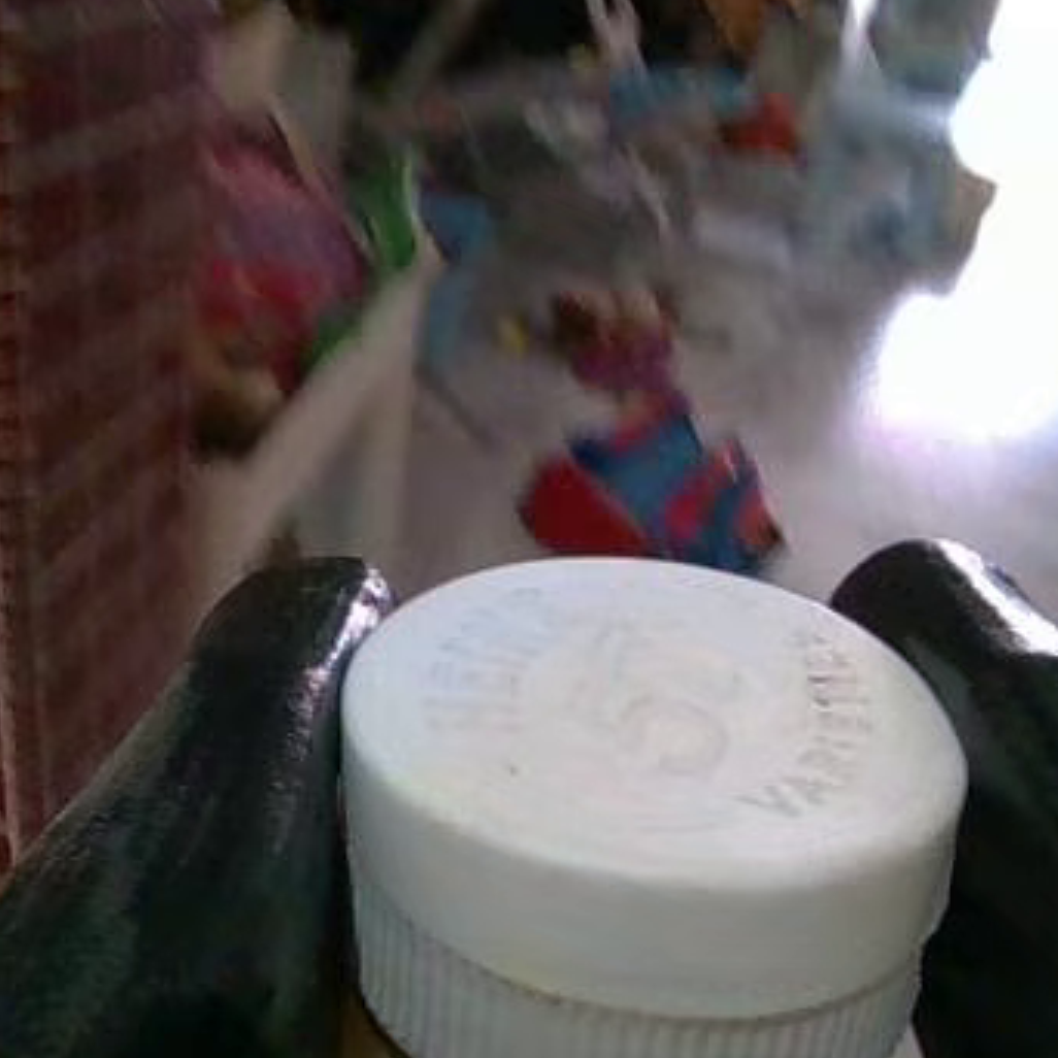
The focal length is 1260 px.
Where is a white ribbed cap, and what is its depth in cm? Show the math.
Location: (651, 793)
Edges: (351, 855), (948, 855)
Span in the image = 948 - 351 = 597 px
Physical span ≈ 3.2 cm
Distance from the camera = focal length * physical span / span in the image = 1260 * 3.2 / 597 = 6.8 cm
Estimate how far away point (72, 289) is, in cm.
51.1
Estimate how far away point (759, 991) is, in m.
0.062
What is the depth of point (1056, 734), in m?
0.068
